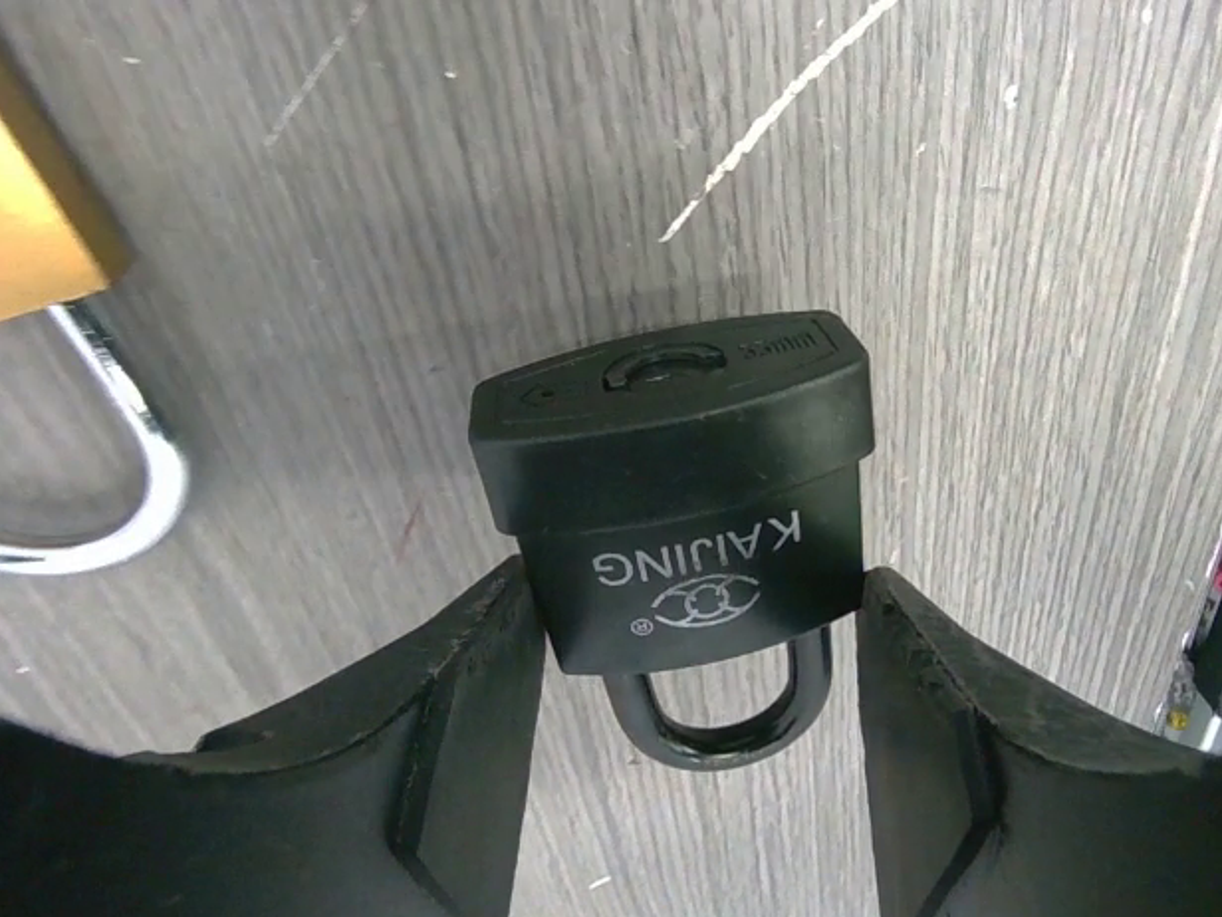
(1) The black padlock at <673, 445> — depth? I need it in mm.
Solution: 117
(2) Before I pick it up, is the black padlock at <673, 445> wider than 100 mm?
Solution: No.
